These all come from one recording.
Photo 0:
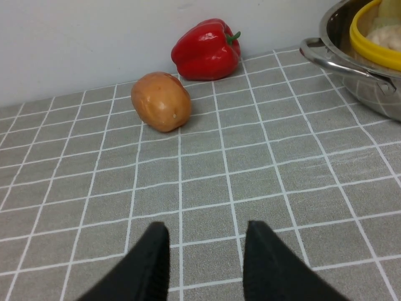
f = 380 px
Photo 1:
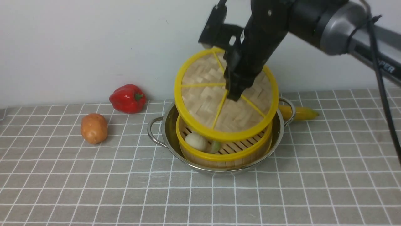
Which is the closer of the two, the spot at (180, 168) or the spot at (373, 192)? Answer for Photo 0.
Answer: Comparing how far the spot at (180, 168) and the spot at (373, 192) are from the camera, the nearer is the spot at (373, 192).
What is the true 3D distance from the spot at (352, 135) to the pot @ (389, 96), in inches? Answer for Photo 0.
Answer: The distance from the spot at (352, 135) to the pot @ (389, 96) is 1.9 inches.
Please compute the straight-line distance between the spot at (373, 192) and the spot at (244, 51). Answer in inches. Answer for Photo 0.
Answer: The estimated distance from the spot at (244, 51) to the spot at (373, 192) is 11.9 inches.
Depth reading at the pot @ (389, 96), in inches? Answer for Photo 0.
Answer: Along the camera's viewing axis, the pot @ (389, 96) is 13.1 inches out.
